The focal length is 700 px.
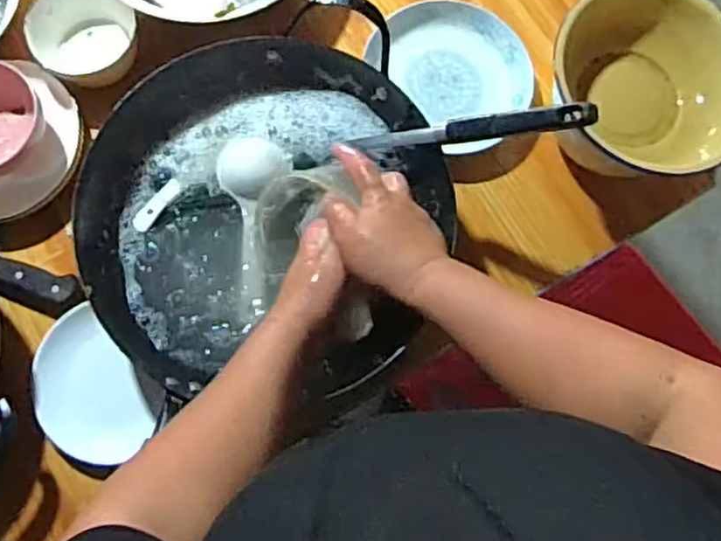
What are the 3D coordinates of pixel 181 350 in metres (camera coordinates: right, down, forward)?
(-0.164, 0.072, 0.634)

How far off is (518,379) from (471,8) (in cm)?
46.8

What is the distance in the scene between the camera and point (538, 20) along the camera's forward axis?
31.27 inches

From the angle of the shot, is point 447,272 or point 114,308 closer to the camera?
point 447,272

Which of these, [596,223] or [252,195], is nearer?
[252,195]

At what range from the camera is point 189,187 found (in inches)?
26.37

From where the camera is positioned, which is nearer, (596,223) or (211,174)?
(211,174)

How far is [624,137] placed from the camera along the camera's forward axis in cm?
72.3

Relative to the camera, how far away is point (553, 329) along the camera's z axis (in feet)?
1.59

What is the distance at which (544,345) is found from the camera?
1.580 feet

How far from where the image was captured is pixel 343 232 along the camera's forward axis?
1.844ft

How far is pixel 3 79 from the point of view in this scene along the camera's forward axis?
2.228 feet

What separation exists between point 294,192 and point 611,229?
0.34 m

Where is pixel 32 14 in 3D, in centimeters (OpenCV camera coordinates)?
(-34.7, -27.1, 70.1)

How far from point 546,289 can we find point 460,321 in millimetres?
242

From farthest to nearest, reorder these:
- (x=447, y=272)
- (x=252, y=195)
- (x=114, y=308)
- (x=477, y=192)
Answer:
(x=477, y=192)
(x=252, y=195)
(x=114, y=308)
(x=447, y=272)

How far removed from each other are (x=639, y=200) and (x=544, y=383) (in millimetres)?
363

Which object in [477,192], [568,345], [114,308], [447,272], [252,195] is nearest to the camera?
[568,345]

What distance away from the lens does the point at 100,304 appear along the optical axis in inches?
23.30

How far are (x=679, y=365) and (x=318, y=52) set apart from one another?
18.29 inches

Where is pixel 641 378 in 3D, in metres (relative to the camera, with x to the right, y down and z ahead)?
(0.165, 0.063, 0.438)

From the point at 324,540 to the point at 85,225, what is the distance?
409mm

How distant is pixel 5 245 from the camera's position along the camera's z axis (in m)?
0.69
